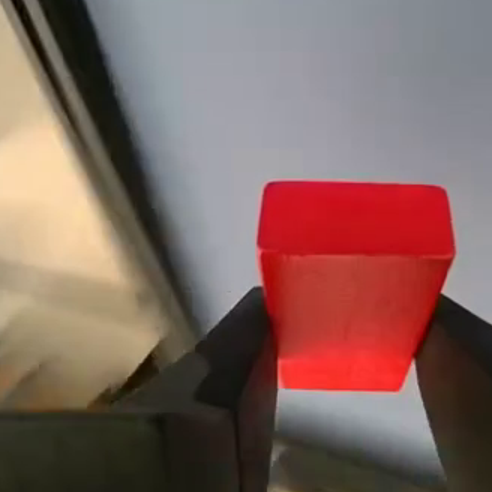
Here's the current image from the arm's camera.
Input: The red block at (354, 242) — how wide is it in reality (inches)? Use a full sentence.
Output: Side to side, the width of the red block at (354, 242) is about 1.2 in.
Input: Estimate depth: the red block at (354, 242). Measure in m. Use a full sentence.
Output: From the lens, the red block at (354, 242) is about 0.078 m away.
